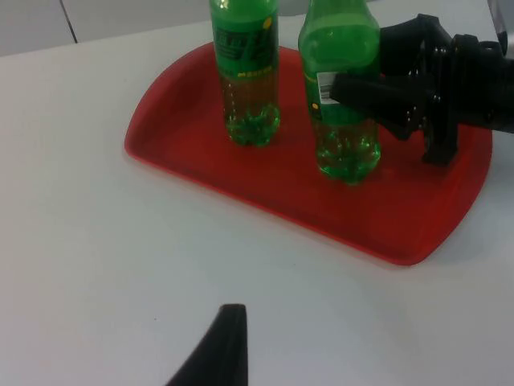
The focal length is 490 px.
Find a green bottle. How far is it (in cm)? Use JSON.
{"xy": [245, 24], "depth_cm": 43.6}
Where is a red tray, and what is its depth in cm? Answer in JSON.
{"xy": [395, 217], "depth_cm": 48.6}
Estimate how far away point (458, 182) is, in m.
0.49
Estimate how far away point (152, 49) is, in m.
0.69
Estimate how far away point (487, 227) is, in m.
0.48
